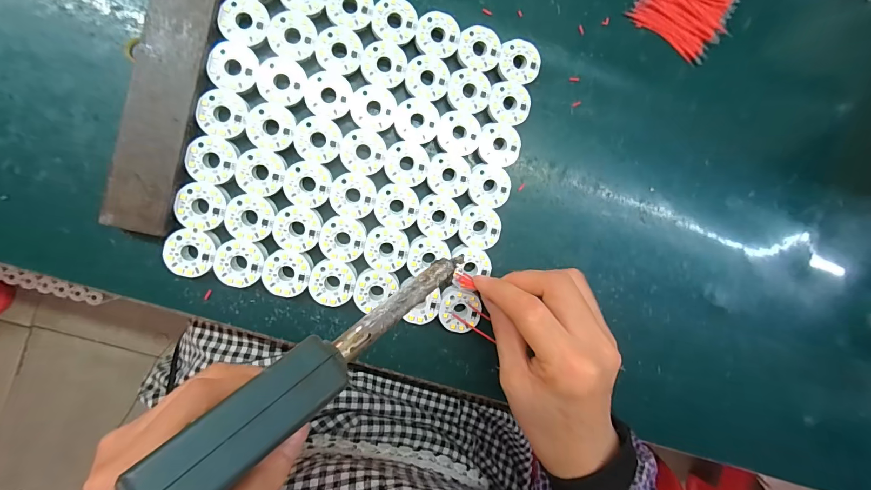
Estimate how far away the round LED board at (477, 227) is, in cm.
27.3
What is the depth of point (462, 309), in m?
0.272
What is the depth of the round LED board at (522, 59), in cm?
27.6
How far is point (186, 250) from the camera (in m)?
0.245
